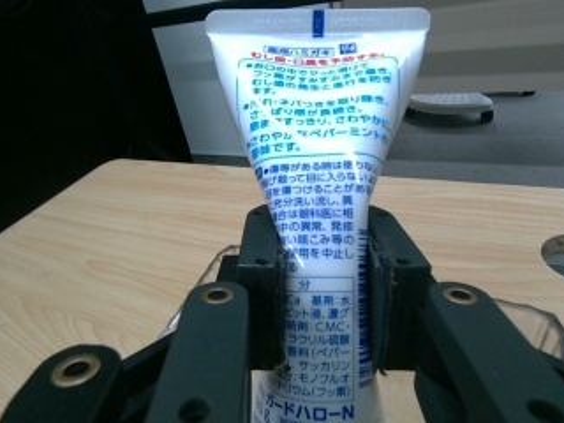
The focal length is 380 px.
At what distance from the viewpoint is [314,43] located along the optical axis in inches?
3.89

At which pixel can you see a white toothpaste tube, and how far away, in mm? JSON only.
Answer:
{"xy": [318, 113], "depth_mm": 93}

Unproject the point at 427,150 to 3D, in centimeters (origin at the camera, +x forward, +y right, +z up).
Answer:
(159.7, 61.0, 25.5)

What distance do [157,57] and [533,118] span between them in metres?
1.551

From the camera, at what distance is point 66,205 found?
1.515ft

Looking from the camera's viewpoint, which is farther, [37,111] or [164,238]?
[37,111]

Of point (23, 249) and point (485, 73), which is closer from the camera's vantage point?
point (23, 249)

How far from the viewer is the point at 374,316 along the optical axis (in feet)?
0.276

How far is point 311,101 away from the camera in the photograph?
0.094 metres

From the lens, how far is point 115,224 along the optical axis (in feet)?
1.322

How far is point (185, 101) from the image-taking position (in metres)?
1.442

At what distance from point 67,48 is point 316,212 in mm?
1317

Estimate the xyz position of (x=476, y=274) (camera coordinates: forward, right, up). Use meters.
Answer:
(0.263, 0.135, -0.043)

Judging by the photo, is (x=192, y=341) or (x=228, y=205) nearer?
(x=192, y=341)

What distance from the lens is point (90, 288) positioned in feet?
1.074

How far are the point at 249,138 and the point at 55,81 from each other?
1.256 m

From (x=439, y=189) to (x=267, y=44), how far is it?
29.3cm

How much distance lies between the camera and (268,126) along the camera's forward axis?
9.5 centimetres
